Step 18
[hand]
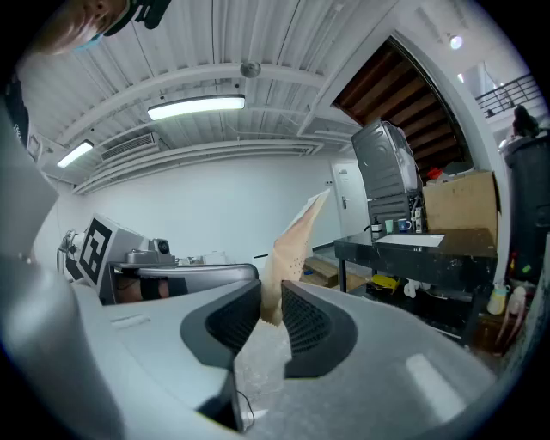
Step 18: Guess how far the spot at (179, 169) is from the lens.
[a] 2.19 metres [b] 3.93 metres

[a]

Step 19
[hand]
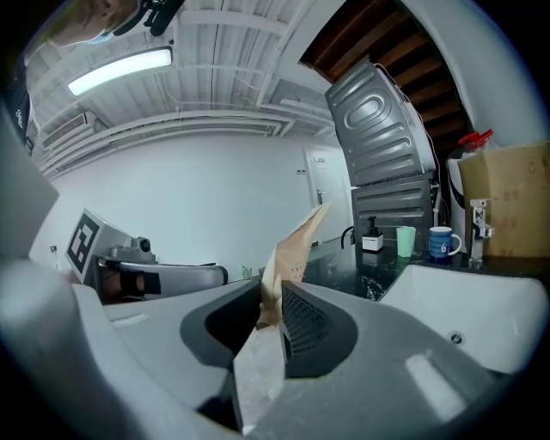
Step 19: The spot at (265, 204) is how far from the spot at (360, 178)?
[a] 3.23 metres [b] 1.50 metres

[b]

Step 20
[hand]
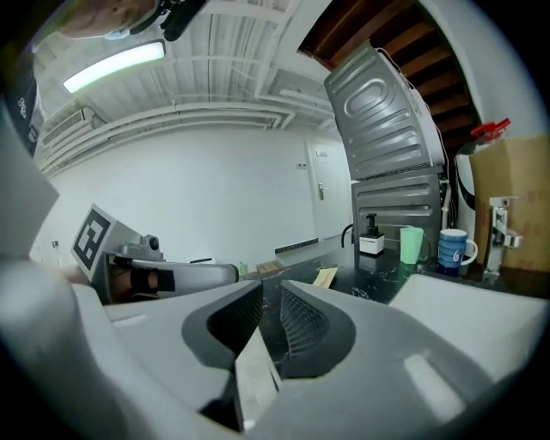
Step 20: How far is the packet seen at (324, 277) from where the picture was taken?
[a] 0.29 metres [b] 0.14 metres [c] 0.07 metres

[a]

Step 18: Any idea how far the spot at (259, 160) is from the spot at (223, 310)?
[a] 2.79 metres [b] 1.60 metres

[a]

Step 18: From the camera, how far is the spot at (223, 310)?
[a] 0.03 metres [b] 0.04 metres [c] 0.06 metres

[c]

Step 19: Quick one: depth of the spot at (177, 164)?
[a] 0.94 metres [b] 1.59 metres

[b]

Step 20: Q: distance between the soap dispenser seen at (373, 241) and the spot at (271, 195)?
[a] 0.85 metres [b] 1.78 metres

[b]

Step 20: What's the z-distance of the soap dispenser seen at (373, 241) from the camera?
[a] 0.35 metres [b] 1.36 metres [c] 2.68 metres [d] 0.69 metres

[a]

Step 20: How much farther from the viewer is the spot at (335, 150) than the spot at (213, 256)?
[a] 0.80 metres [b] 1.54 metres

[a]

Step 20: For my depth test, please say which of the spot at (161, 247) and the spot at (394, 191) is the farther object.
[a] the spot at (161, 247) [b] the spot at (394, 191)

[a]

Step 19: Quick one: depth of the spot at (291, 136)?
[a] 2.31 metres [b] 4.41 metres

[a]

